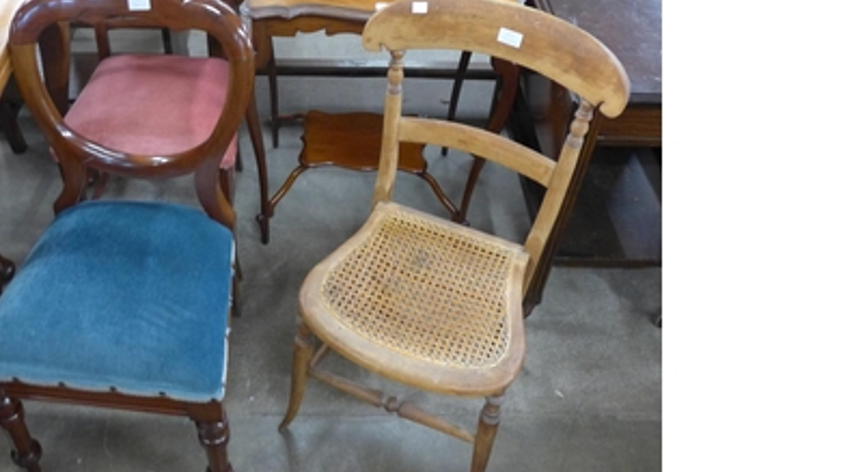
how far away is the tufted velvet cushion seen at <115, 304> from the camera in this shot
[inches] 52.1 in
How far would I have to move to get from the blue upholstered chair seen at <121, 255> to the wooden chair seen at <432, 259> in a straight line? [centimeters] 52.6 cm
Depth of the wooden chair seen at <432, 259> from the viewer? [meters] 1.456 m
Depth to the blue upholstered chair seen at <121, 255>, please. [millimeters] 1388 mm
